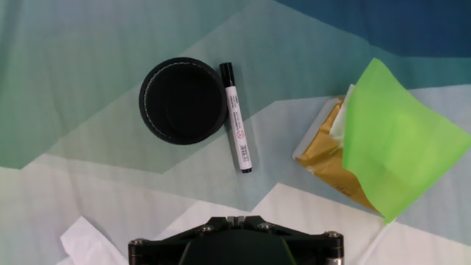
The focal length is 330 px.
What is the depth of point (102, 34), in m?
0.434
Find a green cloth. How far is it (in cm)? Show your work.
Pixel: (406, 144)
Endpoints: (347, 111), (433, 183)
Apparent span = √((433 − 347)² + (183 − 111)²) = 112 px
Actual span ≈ 13.0 cm
Depth = focal length × actual span ÷ apparent span = 330 × 13.0 ÷ 112 = 38.3 cm
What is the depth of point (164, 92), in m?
0.417
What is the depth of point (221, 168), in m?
0.439
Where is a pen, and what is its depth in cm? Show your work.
Pixel: (224, 66)
Endpoints: (224, 62), (247, 172)
Apparent span = √((247 − 224)² + (172 − 62)²) = 112 px
Actual span ≈ 14.2 cm
Depth = focal length × actual span ÷ apparent span = 330 × 14.2 ÷ 112 = 41.8 cm
